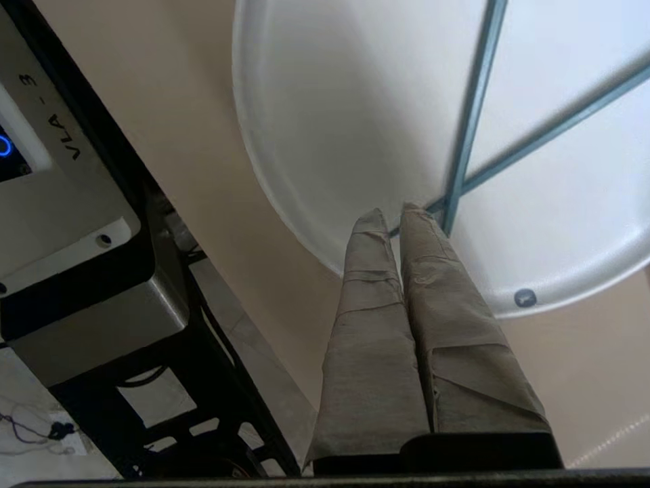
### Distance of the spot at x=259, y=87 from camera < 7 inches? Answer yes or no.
no

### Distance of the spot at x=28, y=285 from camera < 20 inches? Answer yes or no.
yes

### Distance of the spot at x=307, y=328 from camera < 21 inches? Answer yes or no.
yes

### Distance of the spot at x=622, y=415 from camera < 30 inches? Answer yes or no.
yes

